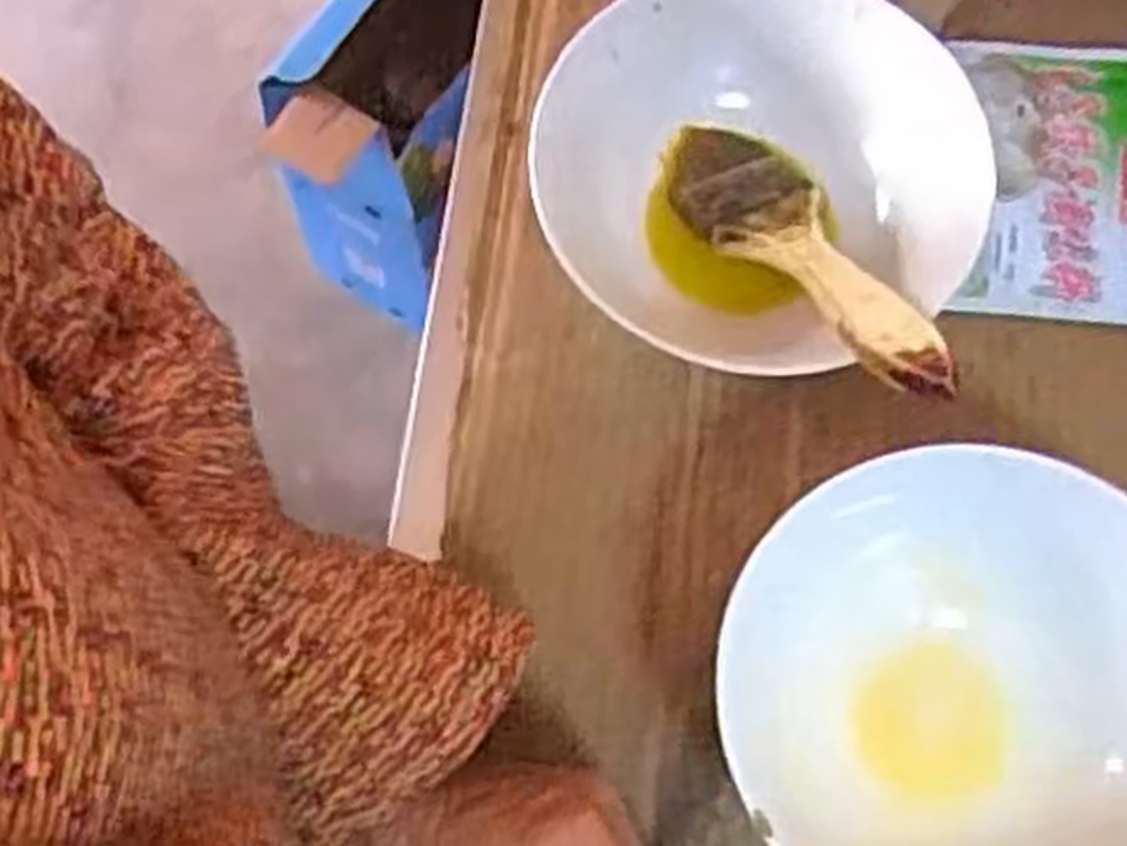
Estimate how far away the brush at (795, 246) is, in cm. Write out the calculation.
Opposite edges: (668, 154), (956, 371)
Real size across the line of sight ≈ 12.1 cm
Size in pixels = √((956 − 668)² + (371 − 154)²) = 361 px
Focal length ≈ 1330 px
Depth = focal length × real size / size in pixels = 1330 × 12.1 / 361 = 44.6 cm
